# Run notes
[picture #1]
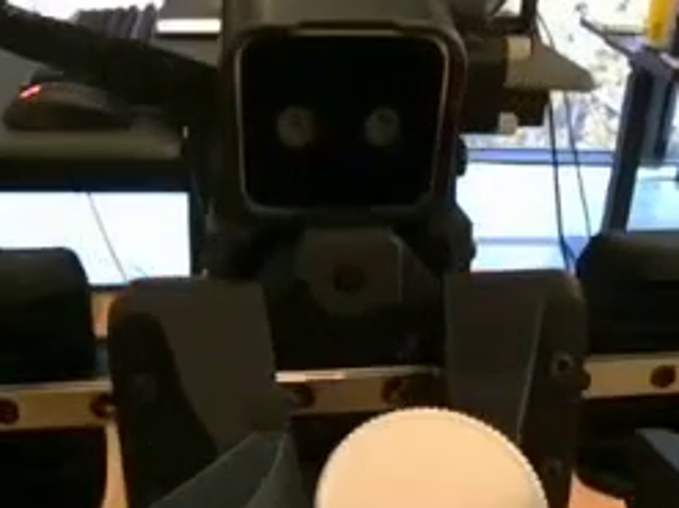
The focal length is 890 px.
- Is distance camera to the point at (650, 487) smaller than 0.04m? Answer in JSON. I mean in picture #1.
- {"answer": false}
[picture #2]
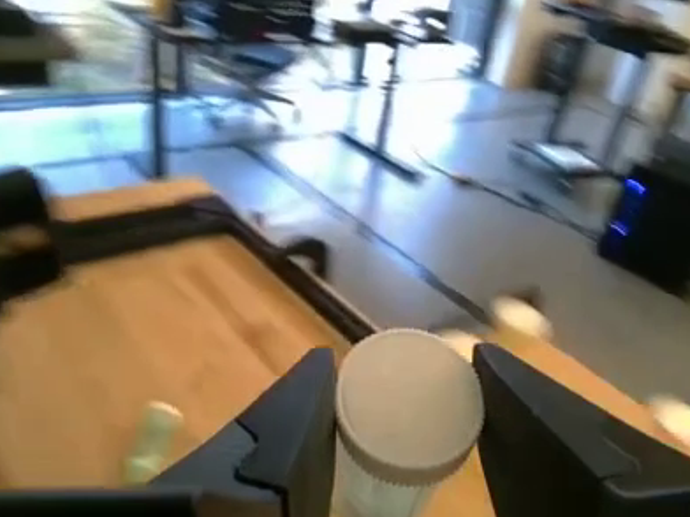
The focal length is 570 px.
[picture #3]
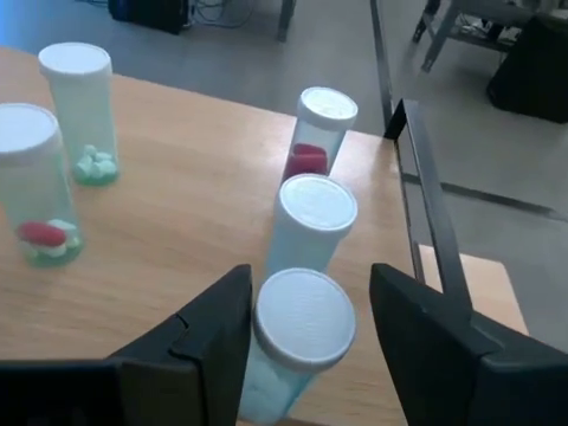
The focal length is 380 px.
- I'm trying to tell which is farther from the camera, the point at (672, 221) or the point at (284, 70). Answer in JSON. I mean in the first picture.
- {"answer": "point at (672, 221)"}
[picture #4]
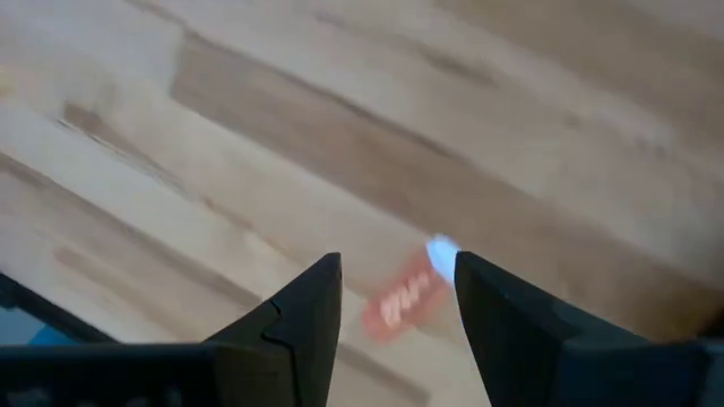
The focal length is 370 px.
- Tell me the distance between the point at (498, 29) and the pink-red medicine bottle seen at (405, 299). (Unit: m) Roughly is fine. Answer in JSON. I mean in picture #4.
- {"answer_m": 0.15}
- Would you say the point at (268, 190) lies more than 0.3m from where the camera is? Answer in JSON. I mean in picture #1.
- {"answer": false}
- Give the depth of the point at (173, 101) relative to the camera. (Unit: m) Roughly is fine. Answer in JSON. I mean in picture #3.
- {"answer_m": 0.26}
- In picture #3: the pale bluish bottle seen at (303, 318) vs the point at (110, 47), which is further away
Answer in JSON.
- {"answer": "point at (110, 47)"}
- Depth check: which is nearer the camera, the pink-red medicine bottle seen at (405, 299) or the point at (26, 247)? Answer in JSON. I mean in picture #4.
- {"answer": "pink-red medicine bottle seen at (405, 299)"}
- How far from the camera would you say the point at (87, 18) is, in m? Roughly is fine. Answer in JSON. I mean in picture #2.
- {"answer_m": 3.31}
